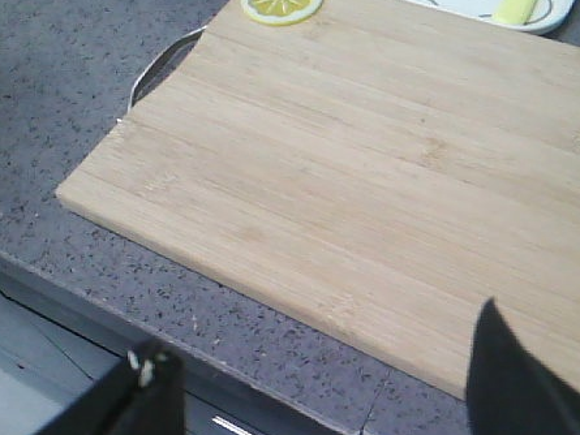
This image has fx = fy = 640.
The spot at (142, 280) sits 0.357m from the camera.
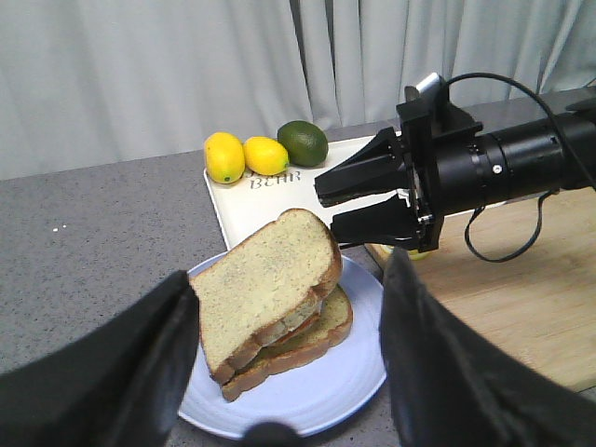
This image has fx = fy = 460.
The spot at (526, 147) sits 0.336m from the camera.
